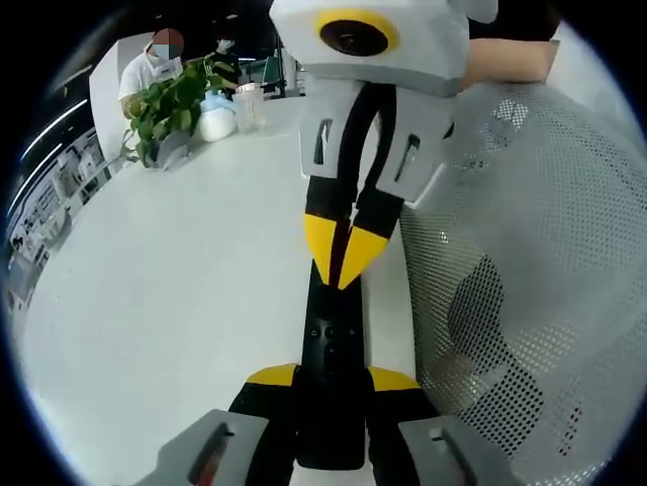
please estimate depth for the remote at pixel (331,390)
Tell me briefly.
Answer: In this image, the depth of the remote at pixel (331,390) is roughly 9.9 cm.
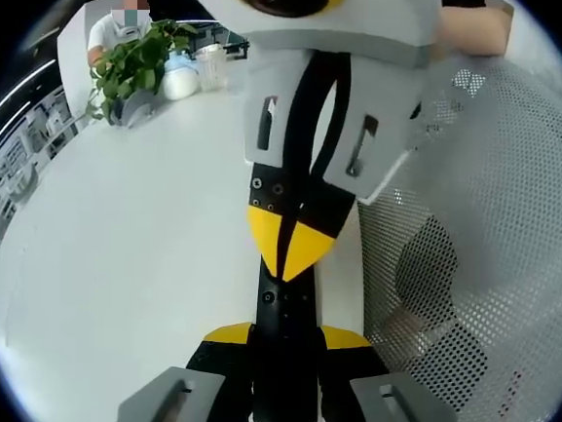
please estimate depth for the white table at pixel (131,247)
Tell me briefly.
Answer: In this image, the depth of the white table at pixel (131,247) is roughly 16.4 cm.
